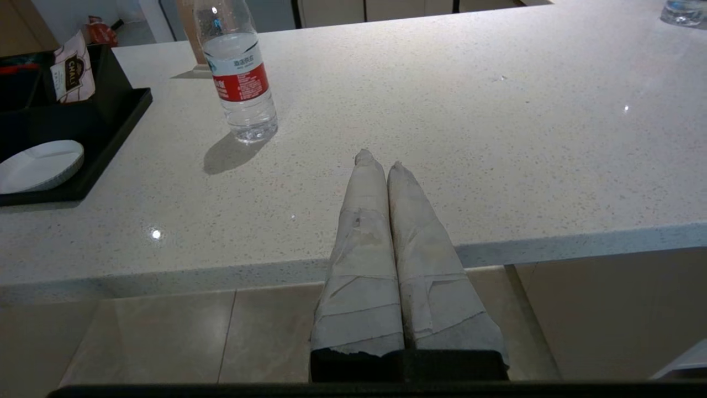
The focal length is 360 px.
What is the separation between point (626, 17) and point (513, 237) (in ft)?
2.007

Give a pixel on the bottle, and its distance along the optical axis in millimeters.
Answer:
(239, 71), 402 millimeters

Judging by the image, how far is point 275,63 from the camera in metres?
0.632

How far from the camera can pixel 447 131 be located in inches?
17.68

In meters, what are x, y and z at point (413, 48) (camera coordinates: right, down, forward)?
(0.099, -0.272, 0.632)

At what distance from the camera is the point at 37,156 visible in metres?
0.465

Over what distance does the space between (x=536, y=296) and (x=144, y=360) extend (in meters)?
1.289

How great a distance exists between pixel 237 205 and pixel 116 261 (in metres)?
0.125

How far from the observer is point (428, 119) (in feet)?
1.549

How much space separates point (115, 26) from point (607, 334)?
415.0cm

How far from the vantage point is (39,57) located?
487 mm

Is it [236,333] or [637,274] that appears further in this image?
[236,333]

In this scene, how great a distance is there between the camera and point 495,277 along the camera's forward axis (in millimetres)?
1268

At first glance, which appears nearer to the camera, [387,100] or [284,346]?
[387,100]

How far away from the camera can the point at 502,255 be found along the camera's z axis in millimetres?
342

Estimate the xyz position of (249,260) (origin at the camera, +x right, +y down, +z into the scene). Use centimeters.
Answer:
(-10.2, 5.5, 33.2)

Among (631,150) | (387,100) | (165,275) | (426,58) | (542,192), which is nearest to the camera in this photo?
(165,275)

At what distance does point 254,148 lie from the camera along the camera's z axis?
0.456 metres
